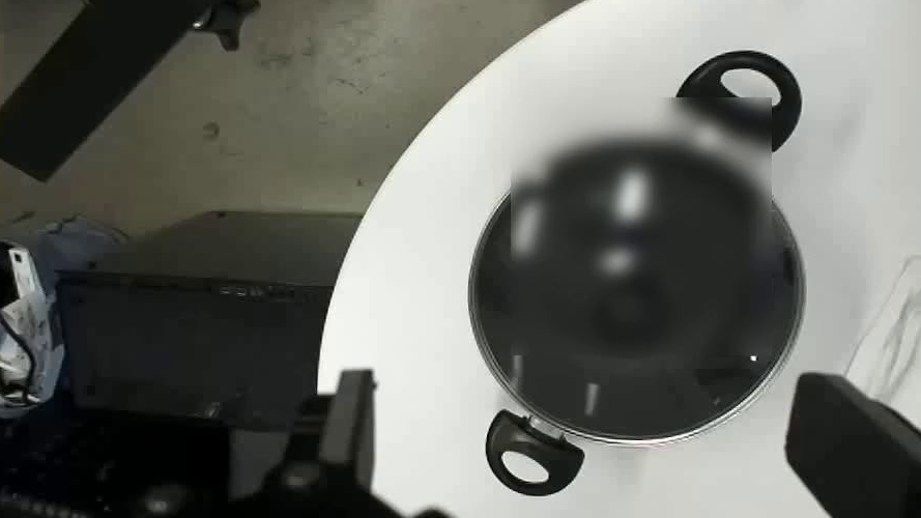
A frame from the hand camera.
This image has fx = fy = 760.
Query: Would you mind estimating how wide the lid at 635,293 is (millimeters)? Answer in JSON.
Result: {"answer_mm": 247}
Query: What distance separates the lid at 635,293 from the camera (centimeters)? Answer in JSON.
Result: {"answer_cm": 65.8}
